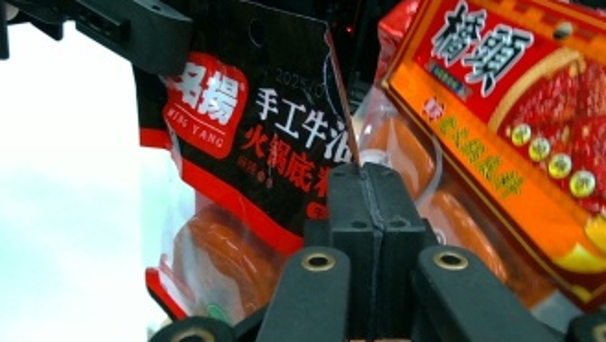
**Identify whichever of the spot at pixel x=122, y=285 and the spot at pixel x=19, y=111 lies farther from the camera. Use a full sentence.**
Given the spot at pixel x=122, y=285 and the spot at pixel x=19, y=111, the farther one from the lens is the spot at pixel x=19, y=111.

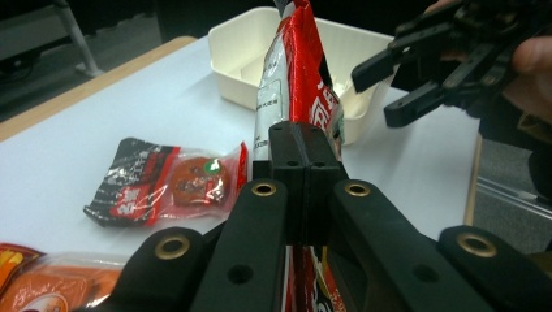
**Identify whichever of the spot at pixel x=43, y=65 and the spot at pixel x=212, y=125 lies farther from the camera. Use a full sentence.**
Given the spot at pixel x=43, y=65 and the spot at pixel x=212, y=125, the farther one from the lens is the spot at pixel x=43, y=65.

